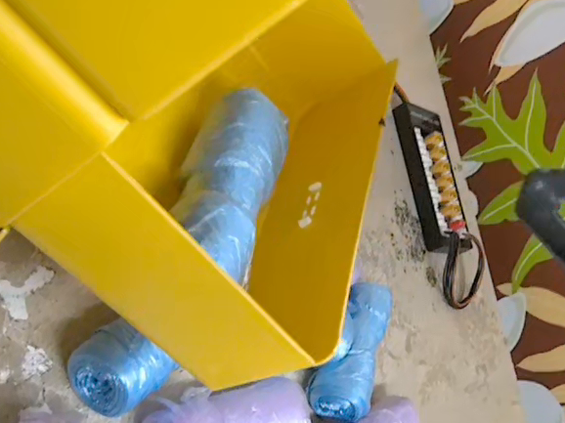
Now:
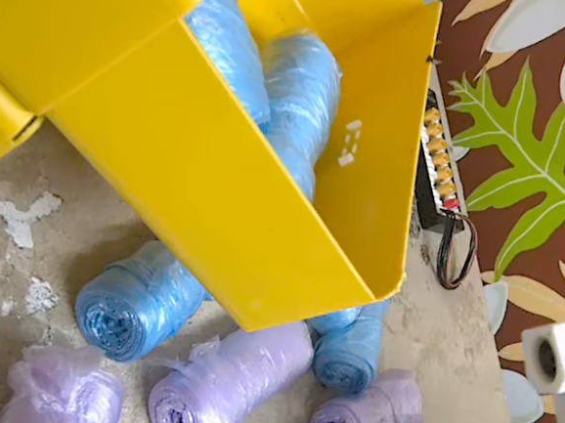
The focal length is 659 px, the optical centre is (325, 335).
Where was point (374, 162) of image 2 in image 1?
[325, 228]
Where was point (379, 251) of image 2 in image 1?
[323, 316]
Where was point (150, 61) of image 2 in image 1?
[84, 183]
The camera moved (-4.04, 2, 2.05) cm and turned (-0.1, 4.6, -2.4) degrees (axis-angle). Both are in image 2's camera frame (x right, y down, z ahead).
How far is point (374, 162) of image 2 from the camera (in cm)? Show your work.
Same point in image 1: (325, 228)
Lens distortion: small, but non-square pixels can throw off triangulation
Depth ~ 26.7 cm
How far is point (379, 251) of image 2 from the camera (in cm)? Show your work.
Same point in image 1: (323, 316)
Lens distortion: small
Without the rotation = (323, 316) rotated by (0.1, -4.6, 2.4) degrees = (271, 314)
Disparity in x = 271 - 379 = -108 px
Pixels from centre = 271 - 325 = -54 px
Depth = (focal length * move right - pixels from centre * move ahead) / disparity = (659 * (-4.04) - (-54) * 2.05) / (-108) = (-2662.36 - (-110.7)) / (-108) = -2551.66 / (-108) = 23.6 cm
